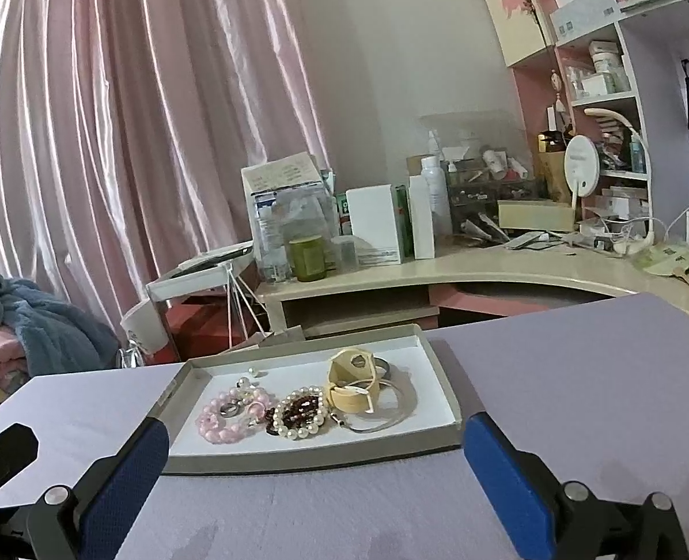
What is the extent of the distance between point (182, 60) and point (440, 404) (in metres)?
1.176

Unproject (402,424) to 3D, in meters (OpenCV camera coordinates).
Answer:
(0.052, 0.123, 0.286)

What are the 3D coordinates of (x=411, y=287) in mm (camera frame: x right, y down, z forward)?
(164, 17, 862)

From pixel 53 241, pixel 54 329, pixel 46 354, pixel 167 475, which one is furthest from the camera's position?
pixel 53 241

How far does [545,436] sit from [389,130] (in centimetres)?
103.2

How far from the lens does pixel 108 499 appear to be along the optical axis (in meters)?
0.058

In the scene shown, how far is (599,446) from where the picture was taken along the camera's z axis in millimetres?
203

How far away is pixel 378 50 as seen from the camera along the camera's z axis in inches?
39.12

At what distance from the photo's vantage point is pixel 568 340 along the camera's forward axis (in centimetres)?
35.9

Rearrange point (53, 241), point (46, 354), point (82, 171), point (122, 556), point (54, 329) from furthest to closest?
point (53, 241), point (82, 171), point (54, 329), point (46, 354), point (122, 556)

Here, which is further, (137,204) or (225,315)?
(137,204)

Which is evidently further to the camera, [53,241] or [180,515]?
[53,241]

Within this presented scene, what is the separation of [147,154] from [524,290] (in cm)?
116.0

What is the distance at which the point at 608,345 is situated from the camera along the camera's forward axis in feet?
1.073

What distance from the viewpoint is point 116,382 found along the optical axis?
44.9 centimetres

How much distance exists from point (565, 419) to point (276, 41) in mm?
1182

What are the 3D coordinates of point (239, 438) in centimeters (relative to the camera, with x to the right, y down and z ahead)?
(-9.7, 14.8, 29.9)

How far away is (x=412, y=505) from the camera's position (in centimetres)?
20.2

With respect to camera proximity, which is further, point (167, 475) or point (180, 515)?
point (167, 475)

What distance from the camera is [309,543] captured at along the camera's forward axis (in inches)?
7.18

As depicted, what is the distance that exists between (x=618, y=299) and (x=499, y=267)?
0.986 feet

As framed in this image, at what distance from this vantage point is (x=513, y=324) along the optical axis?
423 mm

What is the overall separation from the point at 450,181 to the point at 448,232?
150 millimetres
